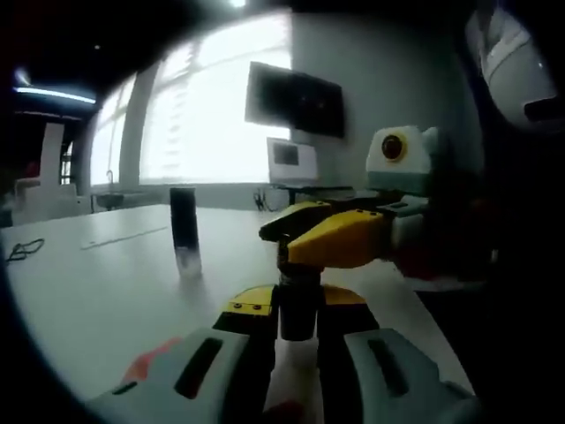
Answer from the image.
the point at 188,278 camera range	8.5 in
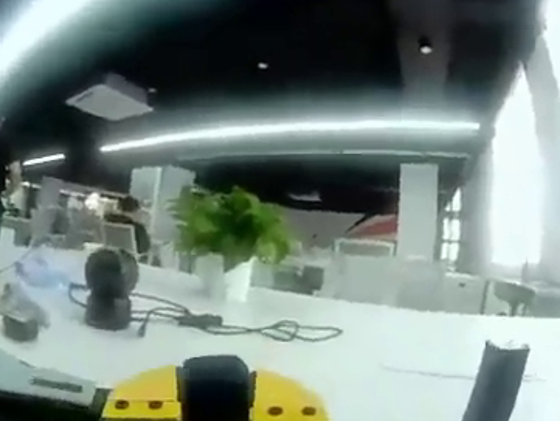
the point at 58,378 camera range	4.5 in
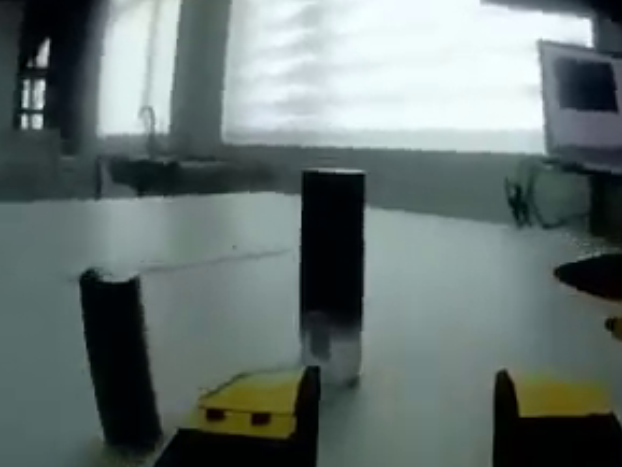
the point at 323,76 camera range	67.8 in
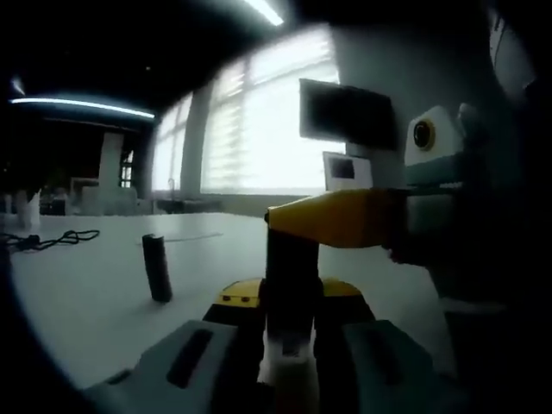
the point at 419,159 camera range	4.9 in
